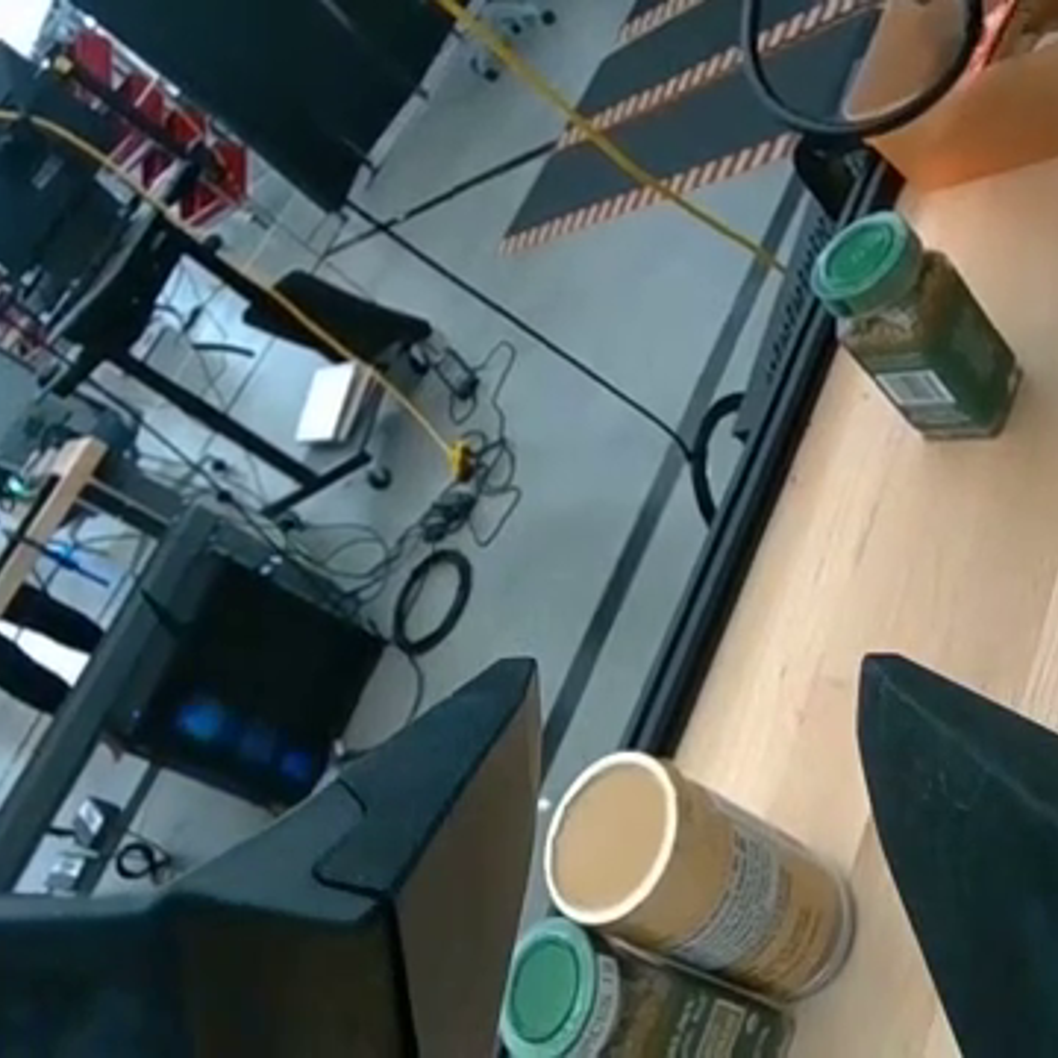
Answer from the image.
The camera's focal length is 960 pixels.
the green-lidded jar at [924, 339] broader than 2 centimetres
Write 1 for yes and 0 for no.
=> 1
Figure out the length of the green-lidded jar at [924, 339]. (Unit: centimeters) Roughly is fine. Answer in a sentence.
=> A ruler laid along the green-lidded jar at [924, 339] would read about 11 centimetres.
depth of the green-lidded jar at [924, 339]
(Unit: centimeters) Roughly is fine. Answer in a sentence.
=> Seen from the camera, the green-lidded jar at [924, 339] lies at a depth of 39 centimetres.
